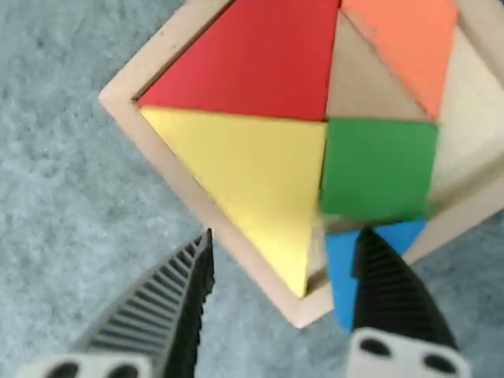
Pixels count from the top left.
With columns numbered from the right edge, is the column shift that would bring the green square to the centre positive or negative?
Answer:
positive
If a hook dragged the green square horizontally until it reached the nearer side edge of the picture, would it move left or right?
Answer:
right
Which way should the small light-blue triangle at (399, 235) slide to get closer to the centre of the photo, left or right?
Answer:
left
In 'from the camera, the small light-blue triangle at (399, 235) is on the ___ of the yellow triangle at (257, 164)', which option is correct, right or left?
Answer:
right
